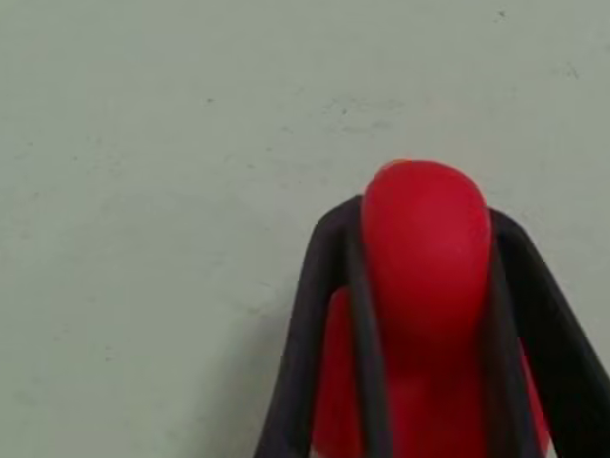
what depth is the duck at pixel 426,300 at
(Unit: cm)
10.3 centimeters

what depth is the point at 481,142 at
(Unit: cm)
17.1 centimeters

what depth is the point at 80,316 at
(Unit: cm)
15.4 centimeters

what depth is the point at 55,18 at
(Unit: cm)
21.2 centimeters

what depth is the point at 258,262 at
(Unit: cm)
15.7 centimeters

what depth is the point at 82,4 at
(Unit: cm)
21.4 centimeters

